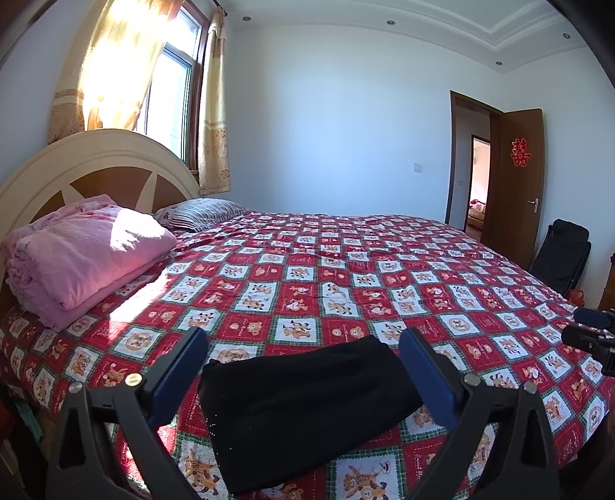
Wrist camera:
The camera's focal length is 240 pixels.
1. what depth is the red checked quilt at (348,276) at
68.9 cm.
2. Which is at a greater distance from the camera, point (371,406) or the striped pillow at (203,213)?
The striped pillow at (203,213).
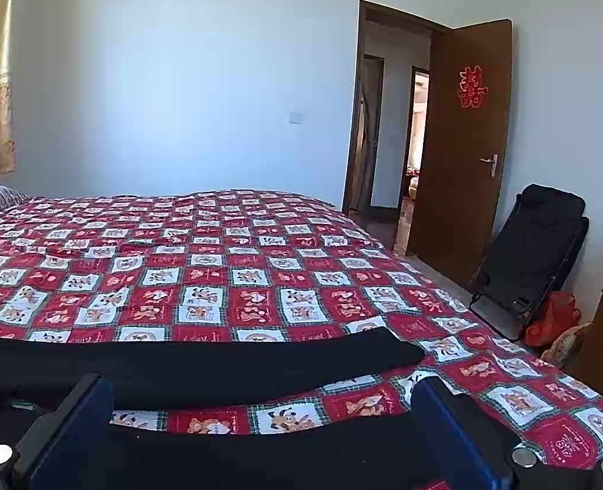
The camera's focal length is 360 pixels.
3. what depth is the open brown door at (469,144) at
248.6 cm.
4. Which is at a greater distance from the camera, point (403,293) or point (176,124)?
Point (176,124).
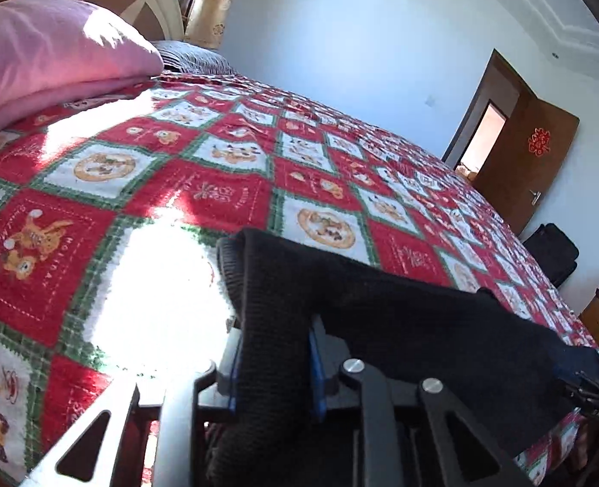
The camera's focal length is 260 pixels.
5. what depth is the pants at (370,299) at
13.4 cm.
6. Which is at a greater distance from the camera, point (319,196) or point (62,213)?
Point (319,196).
